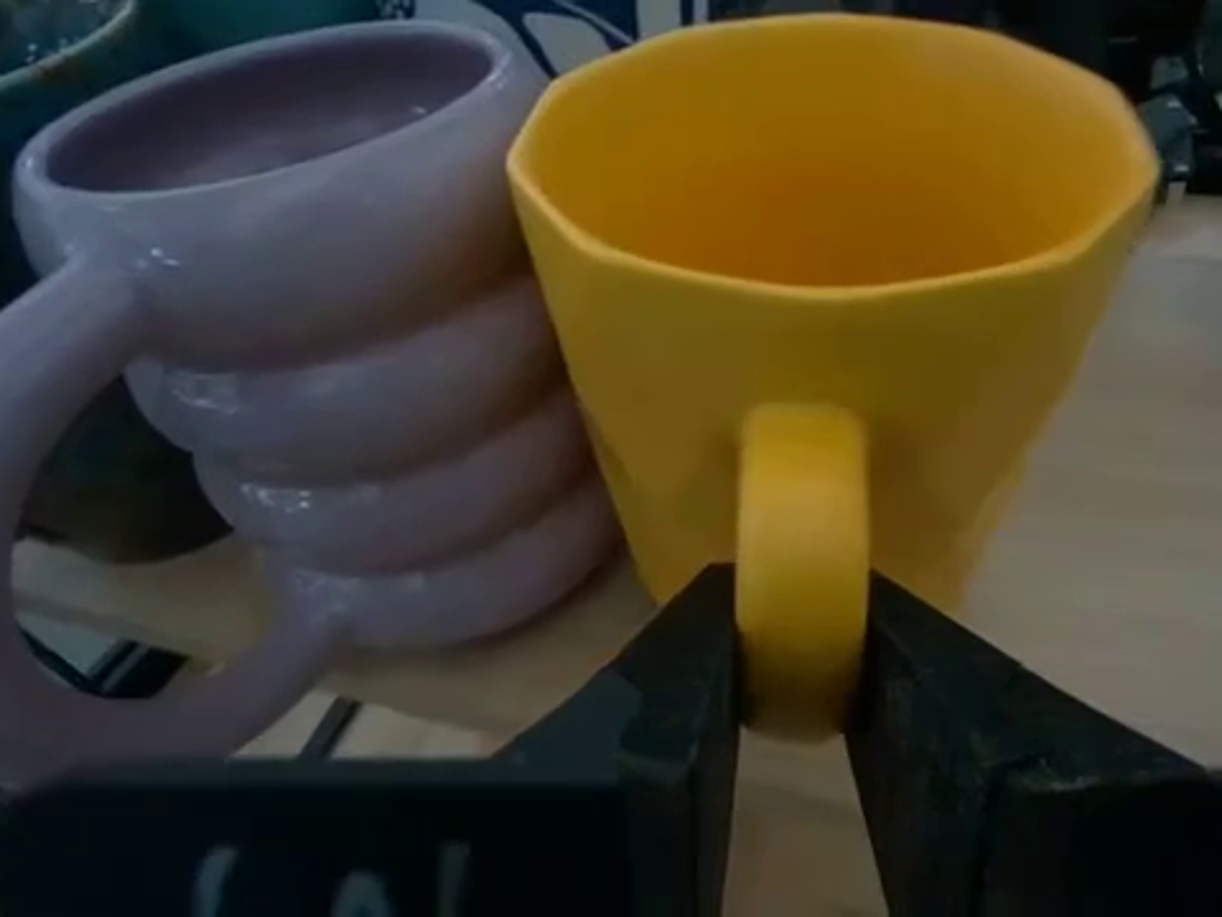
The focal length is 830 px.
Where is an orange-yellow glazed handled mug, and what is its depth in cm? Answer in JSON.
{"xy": [833, 194], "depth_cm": 15.0}
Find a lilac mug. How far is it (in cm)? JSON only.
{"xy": [268, 217], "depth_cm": 10.9}
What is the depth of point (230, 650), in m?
0.188
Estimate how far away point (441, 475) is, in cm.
14.3
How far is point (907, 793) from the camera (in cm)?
7.7
